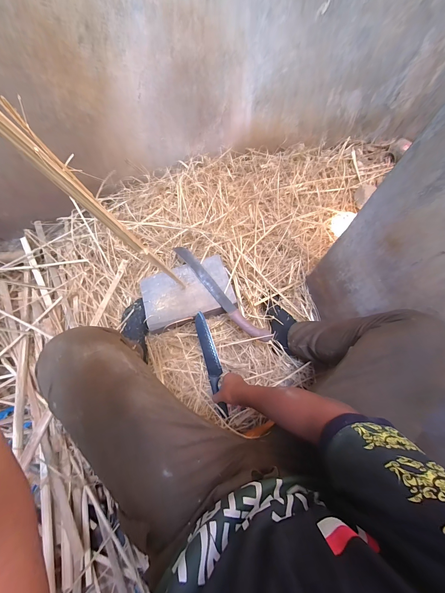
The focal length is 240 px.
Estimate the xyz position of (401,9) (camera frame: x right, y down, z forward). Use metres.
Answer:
(0.528, -0.851, 0.703)

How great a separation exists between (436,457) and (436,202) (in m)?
0.514

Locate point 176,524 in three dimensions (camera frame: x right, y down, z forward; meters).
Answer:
(-0.064, 0.315, 0.327)

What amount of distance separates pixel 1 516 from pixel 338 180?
4.050 ft

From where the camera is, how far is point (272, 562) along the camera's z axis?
194 millimetres

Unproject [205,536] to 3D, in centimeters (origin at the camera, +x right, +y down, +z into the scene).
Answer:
(-1.8, 26.0, 25.7)

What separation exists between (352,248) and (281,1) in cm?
65.0

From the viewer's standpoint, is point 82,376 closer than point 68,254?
Yes

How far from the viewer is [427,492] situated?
0.628 ft

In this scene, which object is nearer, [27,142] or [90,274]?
[27,142]

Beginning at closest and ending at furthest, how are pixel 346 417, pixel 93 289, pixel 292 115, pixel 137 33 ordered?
pixel 346 417 → pixel 137 33 → pixel 93 289 → pixel 292 115

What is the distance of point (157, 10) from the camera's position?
0.550 meters

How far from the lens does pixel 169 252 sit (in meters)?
0.830

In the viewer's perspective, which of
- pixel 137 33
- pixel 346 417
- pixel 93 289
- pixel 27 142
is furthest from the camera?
pixel 93 289

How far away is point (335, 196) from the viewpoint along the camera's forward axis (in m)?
0.971

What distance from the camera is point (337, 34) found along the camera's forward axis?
27.53 inches

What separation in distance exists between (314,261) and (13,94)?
0.978 m

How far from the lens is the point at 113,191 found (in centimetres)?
89.5

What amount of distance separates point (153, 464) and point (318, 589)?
226mm

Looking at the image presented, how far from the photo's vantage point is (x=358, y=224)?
54.8 cm

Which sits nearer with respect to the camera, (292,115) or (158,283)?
(158,283)

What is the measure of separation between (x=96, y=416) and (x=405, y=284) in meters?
0.591

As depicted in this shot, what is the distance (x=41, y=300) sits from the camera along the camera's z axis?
2.561ft
